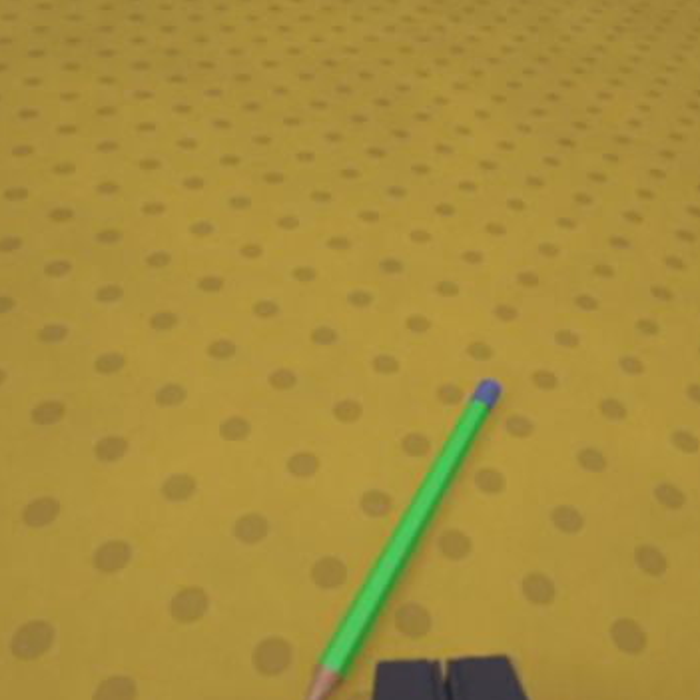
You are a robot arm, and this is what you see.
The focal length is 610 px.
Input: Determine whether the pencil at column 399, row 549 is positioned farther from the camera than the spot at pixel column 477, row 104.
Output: No
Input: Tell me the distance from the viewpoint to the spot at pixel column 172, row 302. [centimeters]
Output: 24.2 centimeters
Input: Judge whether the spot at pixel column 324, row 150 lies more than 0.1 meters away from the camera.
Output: Yes
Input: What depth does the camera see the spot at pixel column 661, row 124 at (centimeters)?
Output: 38.0 centimeters
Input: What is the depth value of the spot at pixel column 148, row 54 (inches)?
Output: 15.8 inches
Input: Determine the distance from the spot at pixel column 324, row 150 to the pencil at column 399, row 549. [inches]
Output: 9.1 inches
